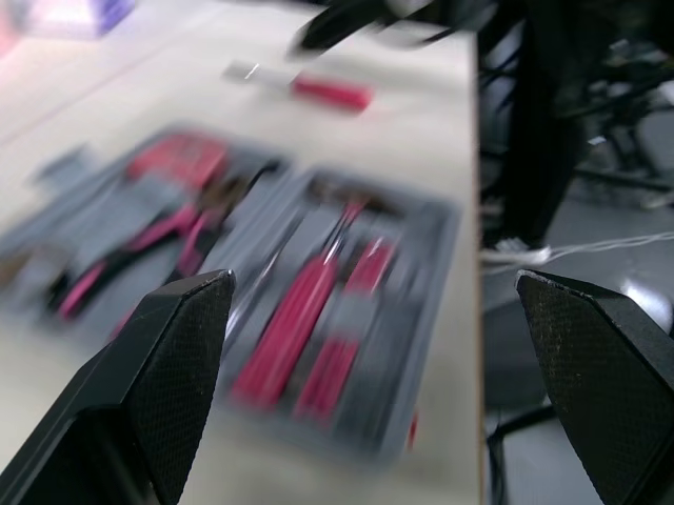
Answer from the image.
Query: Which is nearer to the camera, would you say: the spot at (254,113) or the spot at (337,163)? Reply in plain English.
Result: Going with the spot at (337,163).
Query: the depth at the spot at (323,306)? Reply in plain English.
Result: 23.3 cm from the camera.
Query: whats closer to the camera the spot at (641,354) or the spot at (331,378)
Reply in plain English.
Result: I'd say the spot at (641,354).
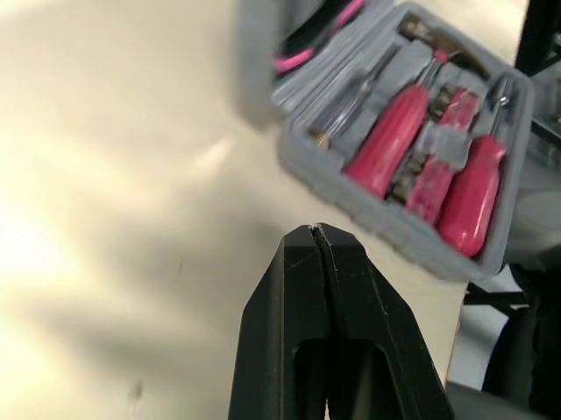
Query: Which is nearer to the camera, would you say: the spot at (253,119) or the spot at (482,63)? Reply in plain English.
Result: Going with the spot at (253,119).
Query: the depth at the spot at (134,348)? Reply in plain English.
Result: 11.5 cm from the camera.
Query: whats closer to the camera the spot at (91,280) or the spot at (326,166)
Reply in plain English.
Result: I'd say the spot at (91,280).
